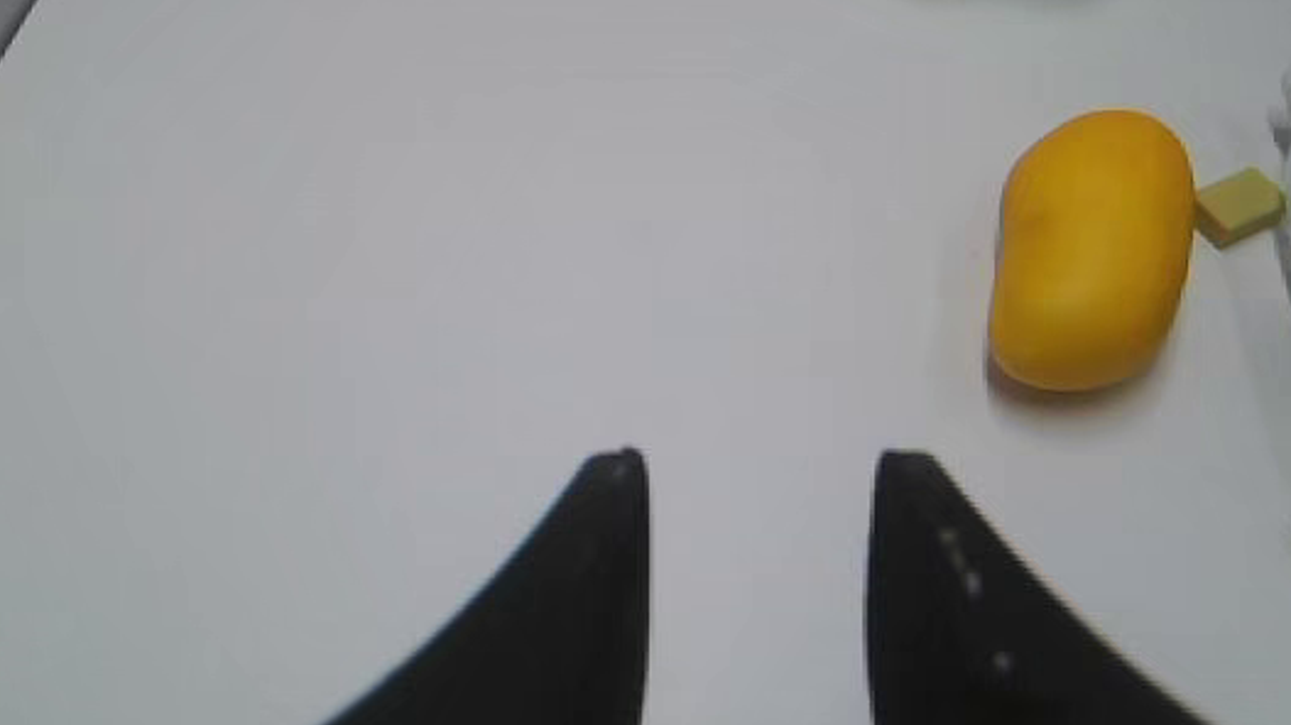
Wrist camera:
How far should the jaws open to grab the yellow mango located at x=1098, y=199 in mm? Leave out the unit.
=> 59
